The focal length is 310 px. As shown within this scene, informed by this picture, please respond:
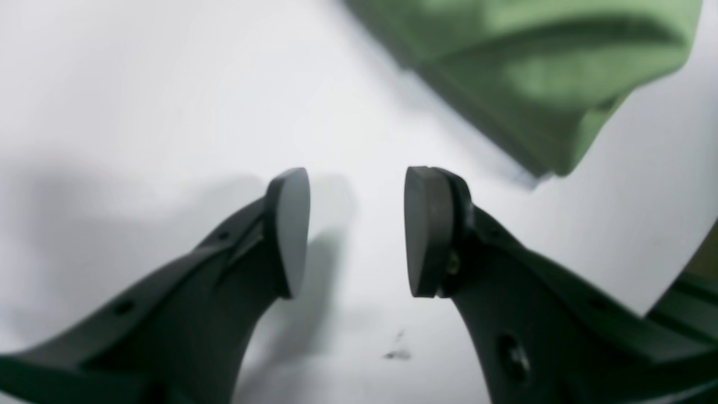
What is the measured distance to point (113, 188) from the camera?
155 millimetres

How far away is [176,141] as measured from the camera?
0.513 feet

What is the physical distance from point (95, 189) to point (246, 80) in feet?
0.312

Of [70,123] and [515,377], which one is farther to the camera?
[70,123]

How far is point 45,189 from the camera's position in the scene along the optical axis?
0.493 feet

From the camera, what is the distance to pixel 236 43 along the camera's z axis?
0.154 meters

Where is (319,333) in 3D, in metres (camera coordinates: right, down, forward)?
(-0.027, 0.076, 0.179)

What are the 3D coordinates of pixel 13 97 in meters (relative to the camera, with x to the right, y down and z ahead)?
(-0.170, -0.052, 0.143)

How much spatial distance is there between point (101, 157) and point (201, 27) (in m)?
0.083

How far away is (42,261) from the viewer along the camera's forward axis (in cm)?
15.4

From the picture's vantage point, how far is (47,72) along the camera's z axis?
0.470 ft

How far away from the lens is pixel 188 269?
6.6 centimetres

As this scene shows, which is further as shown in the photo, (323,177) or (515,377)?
(323,177)

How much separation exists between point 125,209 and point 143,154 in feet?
0.100

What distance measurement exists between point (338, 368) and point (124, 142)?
0.169 meters

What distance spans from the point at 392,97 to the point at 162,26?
0.120m

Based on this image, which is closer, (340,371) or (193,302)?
(193,302)

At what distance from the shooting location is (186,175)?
0.159 meters

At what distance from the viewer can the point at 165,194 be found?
0.158 m

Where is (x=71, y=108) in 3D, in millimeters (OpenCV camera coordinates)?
(-144, -48, 147)

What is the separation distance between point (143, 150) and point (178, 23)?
0.065 m
